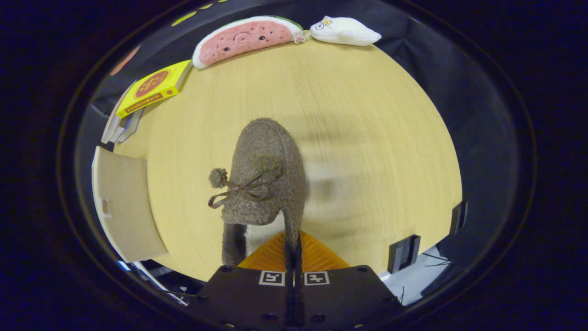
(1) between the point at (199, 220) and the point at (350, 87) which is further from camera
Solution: point at (350, 87)
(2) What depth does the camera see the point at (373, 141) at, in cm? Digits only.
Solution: 21.1
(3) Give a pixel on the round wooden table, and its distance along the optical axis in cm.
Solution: (358, 138), 21.2 cm
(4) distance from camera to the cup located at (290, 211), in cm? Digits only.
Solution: No cup in view
